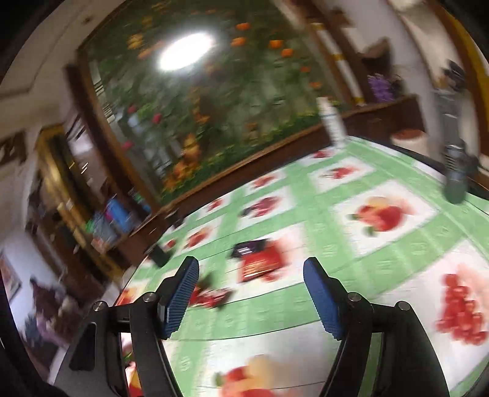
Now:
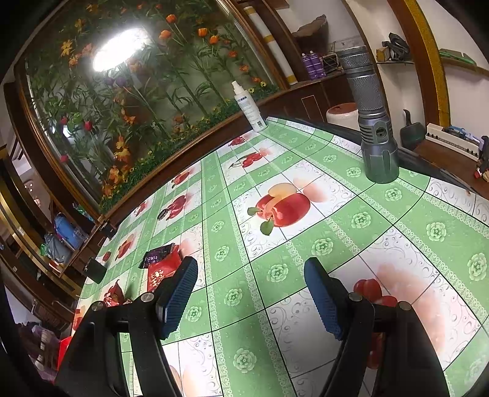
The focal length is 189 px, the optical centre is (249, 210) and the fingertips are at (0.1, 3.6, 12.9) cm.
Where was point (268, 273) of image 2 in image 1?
[377, 267]
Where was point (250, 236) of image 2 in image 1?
[355, 237]
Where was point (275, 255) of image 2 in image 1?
[382, 254]
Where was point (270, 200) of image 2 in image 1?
[368, 209]
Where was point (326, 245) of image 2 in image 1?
[422, 248]
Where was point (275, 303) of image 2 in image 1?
[387, 291]
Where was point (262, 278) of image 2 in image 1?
[372, 271]
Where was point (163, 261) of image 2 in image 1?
[261, 253]
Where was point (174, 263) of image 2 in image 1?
[274, 256]
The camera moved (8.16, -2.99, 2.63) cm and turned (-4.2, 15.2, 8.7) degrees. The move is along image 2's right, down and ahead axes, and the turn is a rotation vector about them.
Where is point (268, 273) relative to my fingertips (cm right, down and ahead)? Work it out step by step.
Match in image 1: (377, 267)
Lens distortion: too large to triangulate
Depth: about 17.6 cm
Right of the camera: about 1.8 cm
Down from the camera: about 6.1 cm
From the fingertips = (right, down, depth) - fingertips = (1.8, 6.1, 17.6) - (0.1, 3.6, 12.9) = (1.7, 2.5, 4.7) cm
Between the fingers? no
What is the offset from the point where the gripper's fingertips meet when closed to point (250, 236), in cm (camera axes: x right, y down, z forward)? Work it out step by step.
Match in image 1: (355, 237)
Lens distortion: too large to triangulate
Depth: about 22.7 cm
Right of the camera = (x - centre x) * depth / focal length = (250 - 249) * 22.7 / 189 = 0.1 cm
Down from the camera = (y - centre y) * depth / focal length = (236 - 210) * 22.7 / 189 = 3.1 cm
From the fingertips = (right, down, depth) - fingertips = (0.1, 3.1, 22.7) - (0.1, 3.6, 12.9) = (0.0, -0.5, 9.8) cm
Between the fingers? no
